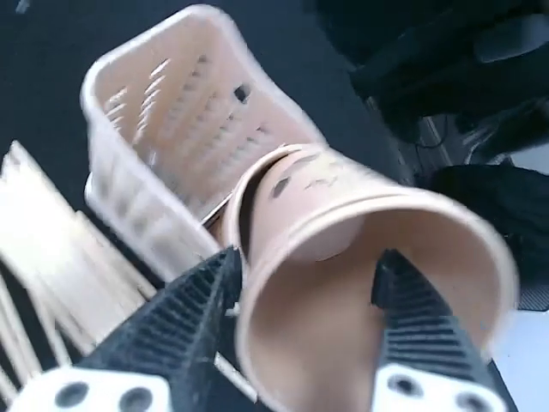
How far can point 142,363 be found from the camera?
0.084 m

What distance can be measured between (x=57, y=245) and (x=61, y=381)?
0.730 feet

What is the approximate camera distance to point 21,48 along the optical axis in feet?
0.934

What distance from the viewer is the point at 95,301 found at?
27.3 cm

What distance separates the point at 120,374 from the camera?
0.079 m

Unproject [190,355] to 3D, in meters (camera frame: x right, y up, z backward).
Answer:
(-0.018, -0.034, -0.087)

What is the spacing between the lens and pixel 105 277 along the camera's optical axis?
0.915ft

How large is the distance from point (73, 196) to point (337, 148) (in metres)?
0.242

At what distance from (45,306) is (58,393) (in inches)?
8.69

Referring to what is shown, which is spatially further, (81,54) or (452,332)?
(81,54)

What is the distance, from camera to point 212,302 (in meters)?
0.104

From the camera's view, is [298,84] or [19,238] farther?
[298,84]

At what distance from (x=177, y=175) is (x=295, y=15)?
218mm

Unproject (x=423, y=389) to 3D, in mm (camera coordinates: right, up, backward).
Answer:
(29, -36, -75)

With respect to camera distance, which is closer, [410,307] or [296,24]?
[410,307]

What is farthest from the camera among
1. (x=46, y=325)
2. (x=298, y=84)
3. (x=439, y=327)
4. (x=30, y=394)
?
(x=298, y=84)

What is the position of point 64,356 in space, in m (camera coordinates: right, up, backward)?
(-0.137, -0.104, -0.261)

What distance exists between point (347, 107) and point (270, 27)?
0.112 meters

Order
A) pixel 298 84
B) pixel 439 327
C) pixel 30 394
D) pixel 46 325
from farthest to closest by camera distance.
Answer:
pixel 298 84
pixel 46 325
pixel 439 327
pixel 30 394

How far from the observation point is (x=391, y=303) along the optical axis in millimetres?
101

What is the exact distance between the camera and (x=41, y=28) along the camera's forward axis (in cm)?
29.3

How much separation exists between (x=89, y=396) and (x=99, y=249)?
0.227 metres

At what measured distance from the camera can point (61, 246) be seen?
0.271 meters
